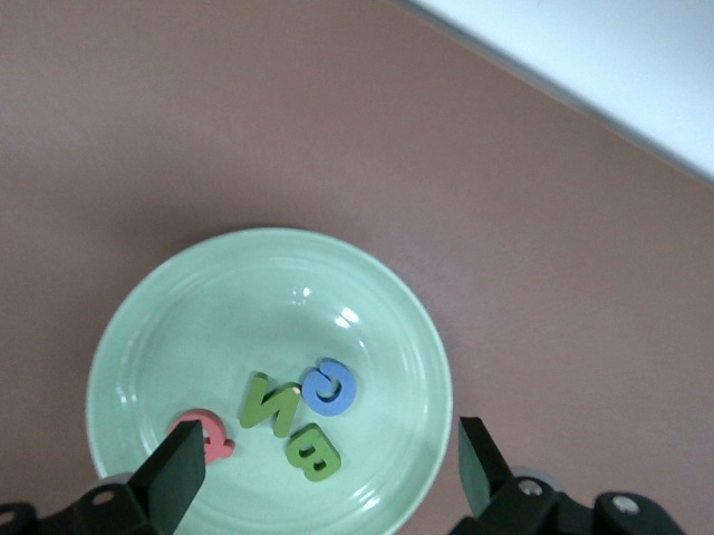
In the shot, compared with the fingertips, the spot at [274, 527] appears lower.
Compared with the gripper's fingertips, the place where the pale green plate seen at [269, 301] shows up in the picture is higher.
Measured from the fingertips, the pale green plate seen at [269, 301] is 4.4 inches away.
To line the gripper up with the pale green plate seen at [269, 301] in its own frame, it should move 1.7 inches to the left and 1.2 inches up.
